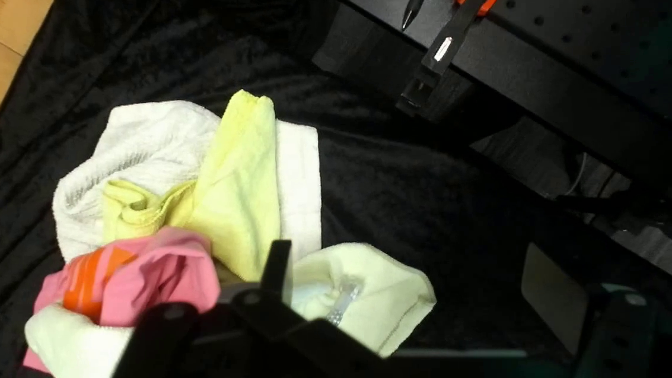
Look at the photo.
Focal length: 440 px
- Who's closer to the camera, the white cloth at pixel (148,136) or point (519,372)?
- The nearer one is point (519,372).
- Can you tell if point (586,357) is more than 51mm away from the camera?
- Yes
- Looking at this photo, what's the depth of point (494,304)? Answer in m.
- I'd say 0.422m.
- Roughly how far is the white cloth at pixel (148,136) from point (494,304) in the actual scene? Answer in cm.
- Around 36.9cm, point to point.
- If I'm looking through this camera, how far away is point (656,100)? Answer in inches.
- The depth is 13.7in.
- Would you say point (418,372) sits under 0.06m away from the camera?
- No
